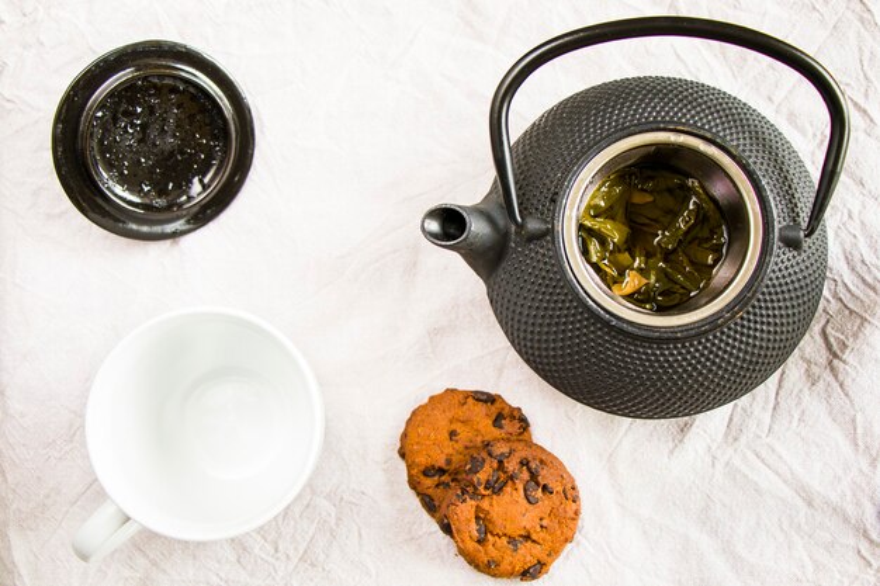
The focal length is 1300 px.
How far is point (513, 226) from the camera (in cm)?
49.2
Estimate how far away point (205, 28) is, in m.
0.609
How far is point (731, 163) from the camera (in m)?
0.475
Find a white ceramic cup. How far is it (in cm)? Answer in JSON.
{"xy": [200, 429], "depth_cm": 59.7}
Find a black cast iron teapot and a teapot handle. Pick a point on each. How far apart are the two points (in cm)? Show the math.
Black cast iron teapot: at (683, 144), depth: about 47.6 cm
Teapot handle: at (675, 31), depth: about 47.8 cm
Offset across the image: about 4.2 cm
Depth offset = 47.8 - 47.6 = 0.2 cm
Straight-line distance = sqrt(offset across the image^2 + depth offset^2) = sqrt(4.2^2 + 0.2^2) = 4.2 cm
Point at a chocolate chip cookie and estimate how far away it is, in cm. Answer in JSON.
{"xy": [512, 509], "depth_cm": 55.9}
